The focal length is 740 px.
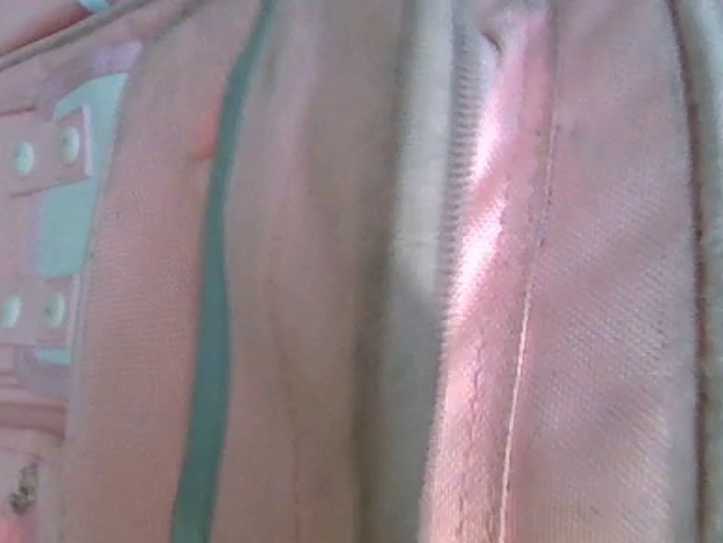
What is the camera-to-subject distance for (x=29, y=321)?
264mm

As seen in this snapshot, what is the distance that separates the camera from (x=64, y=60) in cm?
28.0

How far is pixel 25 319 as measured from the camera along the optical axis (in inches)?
10.45

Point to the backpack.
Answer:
(302, 339)

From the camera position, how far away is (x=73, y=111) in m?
0.27

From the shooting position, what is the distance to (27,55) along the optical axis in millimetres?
297

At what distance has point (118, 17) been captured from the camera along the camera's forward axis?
26.0cm
